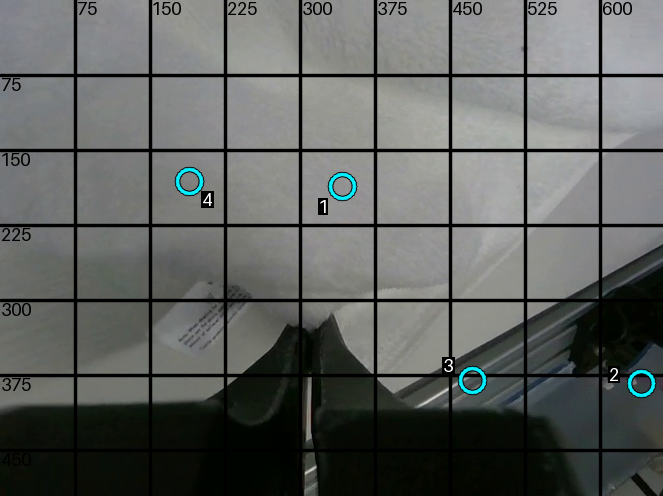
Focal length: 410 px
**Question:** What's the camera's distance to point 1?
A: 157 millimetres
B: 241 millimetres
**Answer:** A

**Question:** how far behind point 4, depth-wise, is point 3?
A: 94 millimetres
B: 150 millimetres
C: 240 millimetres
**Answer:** B

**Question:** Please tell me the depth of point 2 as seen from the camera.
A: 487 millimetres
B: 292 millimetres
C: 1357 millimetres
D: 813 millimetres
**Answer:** A

